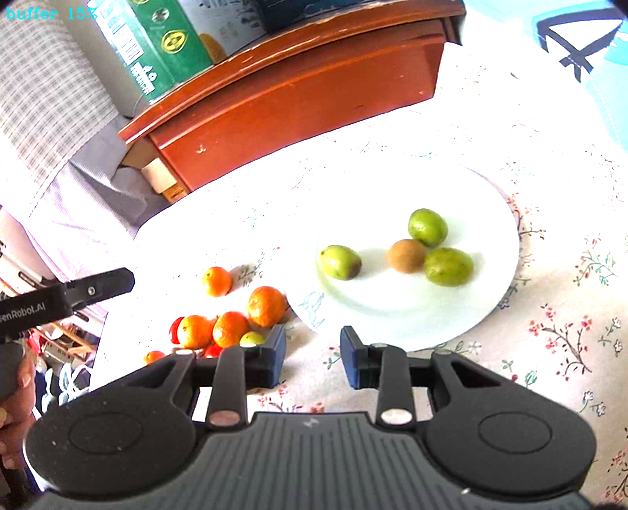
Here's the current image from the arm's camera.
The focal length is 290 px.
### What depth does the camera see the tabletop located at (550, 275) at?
16.4 cm

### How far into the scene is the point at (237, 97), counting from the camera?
32.3 cm

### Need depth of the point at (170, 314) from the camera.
30.3 cm

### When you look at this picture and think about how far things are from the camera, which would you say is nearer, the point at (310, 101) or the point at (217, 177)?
the point at (310, 101)

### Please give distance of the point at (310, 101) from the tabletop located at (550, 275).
33.1 cm

